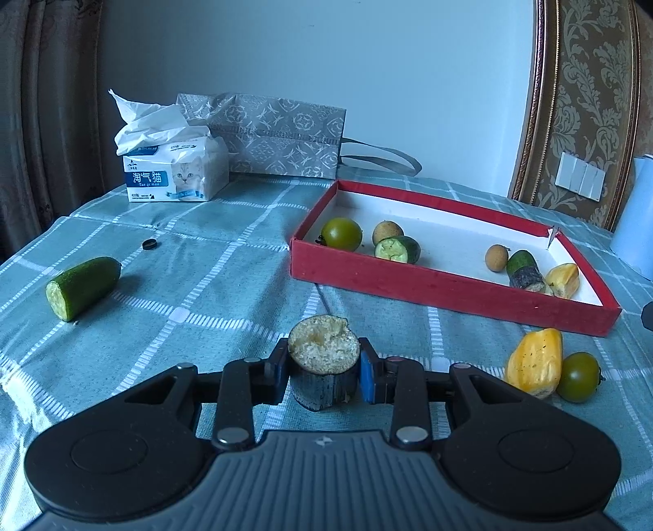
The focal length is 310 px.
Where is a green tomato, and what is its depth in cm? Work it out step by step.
Location: (341, 233)
Endpoints: (322, 229), (362, 237)
Size in the image = sqrt((362 - 322)**2 + (237 - 229)**2) = 41 px
Physical size ~ 3.6 cm
Distance from the camera = focal length * physical size / size in the image = 310 * 3.6 / 41 = 27.2 cm
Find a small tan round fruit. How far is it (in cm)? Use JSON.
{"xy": [497, 253], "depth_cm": 27.1}
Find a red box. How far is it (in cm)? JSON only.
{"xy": [454, 233], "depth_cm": 34.6}
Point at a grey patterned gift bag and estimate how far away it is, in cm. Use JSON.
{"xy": [270, 135], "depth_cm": 45.0}
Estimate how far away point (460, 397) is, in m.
0.08
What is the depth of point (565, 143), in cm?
52.7
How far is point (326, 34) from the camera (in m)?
0.58
